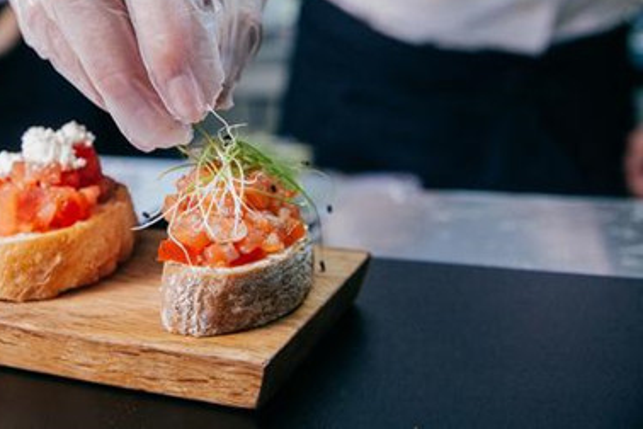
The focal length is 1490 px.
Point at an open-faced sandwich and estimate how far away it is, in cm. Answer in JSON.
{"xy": [233, 242], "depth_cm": 62.0}
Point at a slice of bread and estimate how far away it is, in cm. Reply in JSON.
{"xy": [50, 254], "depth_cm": 65.2}
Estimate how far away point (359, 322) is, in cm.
64.7
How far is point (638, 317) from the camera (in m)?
0.64
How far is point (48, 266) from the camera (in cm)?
65.0
